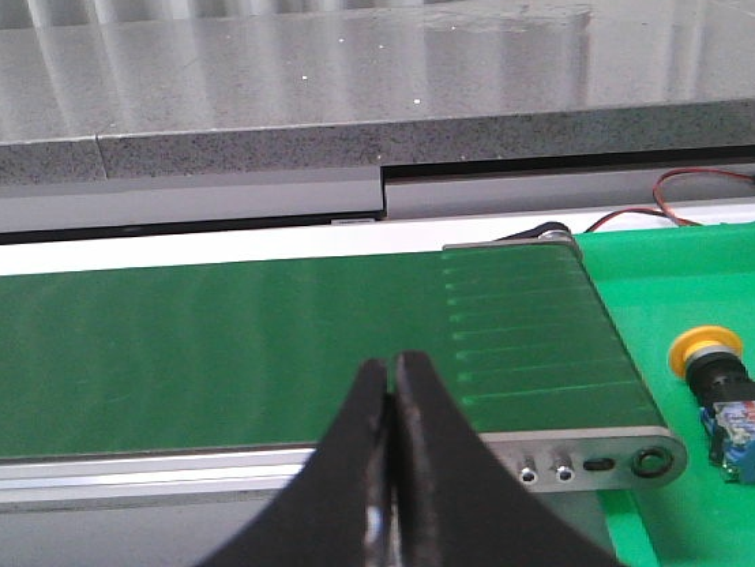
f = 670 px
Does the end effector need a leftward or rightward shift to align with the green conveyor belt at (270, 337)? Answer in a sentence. In the photo, the green conveyor belt at (270, 337) is found to the left of the gripper.
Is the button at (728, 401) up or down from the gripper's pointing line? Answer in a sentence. In the end effector's frame, pointing straight at the button at (728, 401) requires the gripper to move down.
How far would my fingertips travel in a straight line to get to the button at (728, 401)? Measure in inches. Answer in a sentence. The distance from the fingertips to the button at (728, 401) is 10.5 in.
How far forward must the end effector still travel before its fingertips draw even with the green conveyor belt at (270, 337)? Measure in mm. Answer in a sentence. Projected onto the approach axis, the distance from the fingertips to the green conveyor belt at (270, 337) comes to 190 mm.
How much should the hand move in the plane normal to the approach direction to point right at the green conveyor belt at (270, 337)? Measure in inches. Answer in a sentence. Aligning the claw with the green conveyor belt at (270, 337) in the gripper frame takes 2.4 in to the left and 3.8 in down.
